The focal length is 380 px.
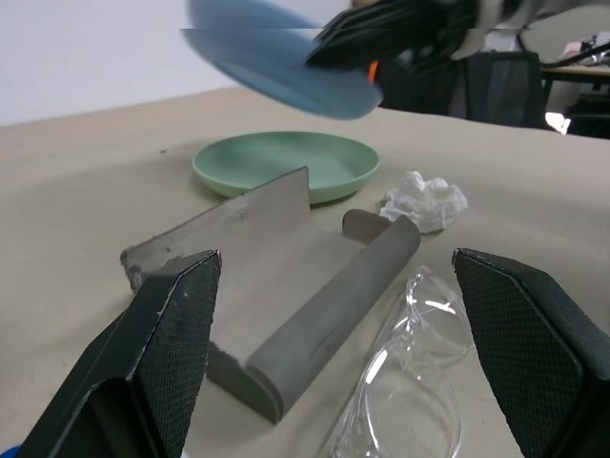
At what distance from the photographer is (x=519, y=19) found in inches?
10.05

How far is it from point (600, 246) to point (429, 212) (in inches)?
4.94

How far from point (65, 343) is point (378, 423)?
6.42 inches

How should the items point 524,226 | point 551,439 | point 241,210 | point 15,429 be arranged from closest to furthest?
point 551,439 → point 15,429 → point 241,210 → point 524,226

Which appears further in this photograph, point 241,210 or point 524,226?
point 524,226

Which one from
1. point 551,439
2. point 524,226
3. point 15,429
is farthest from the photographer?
point 524,226

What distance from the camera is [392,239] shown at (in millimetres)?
239

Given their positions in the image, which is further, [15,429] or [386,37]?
[386,37]

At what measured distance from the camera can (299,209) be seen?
290mm

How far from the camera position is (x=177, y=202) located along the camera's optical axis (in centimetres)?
34.8

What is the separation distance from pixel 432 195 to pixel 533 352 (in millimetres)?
265

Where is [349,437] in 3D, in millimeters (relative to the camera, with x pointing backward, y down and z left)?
(-149, 83, -18)

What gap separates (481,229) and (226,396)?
0.765ft

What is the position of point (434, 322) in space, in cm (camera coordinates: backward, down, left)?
(-20.5, 5.0, -7.1)

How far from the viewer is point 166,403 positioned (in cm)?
6.6

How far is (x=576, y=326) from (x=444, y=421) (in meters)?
0.11

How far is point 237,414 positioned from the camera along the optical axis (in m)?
0.16

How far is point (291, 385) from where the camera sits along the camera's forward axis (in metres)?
0.16

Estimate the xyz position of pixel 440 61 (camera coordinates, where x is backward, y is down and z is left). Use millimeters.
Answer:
(-266, -121, -98)

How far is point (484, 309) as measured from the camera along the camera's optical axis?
0.279ft

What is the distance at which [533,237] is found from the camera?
0.947ft

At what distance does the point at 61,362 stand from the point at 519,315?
8.03 inches

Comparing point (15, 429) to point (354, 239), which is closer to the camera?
point (15, 429)
